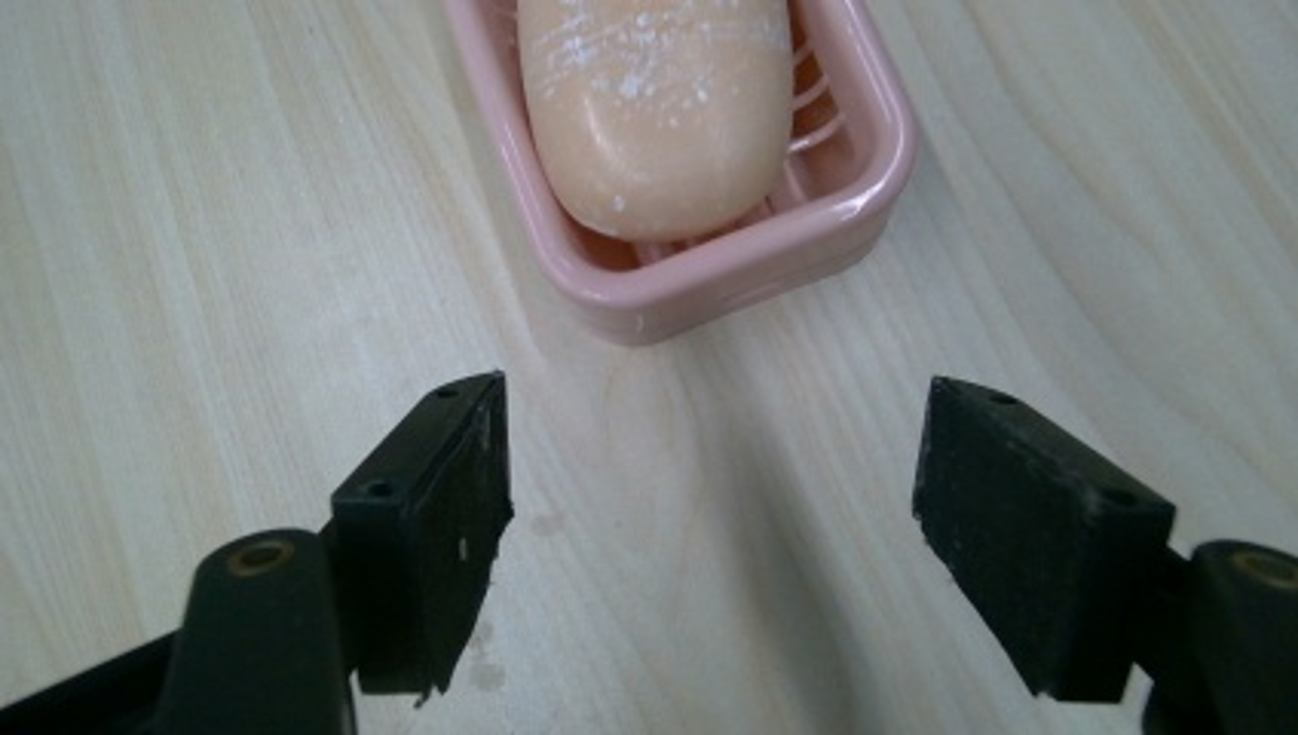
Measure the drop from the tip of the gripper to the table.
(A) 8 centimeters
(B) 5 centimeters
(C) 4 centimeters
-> (B) 5 centimeters
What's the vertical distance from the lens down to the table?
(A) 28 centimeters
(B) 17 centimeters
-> (B) 17 centimeters
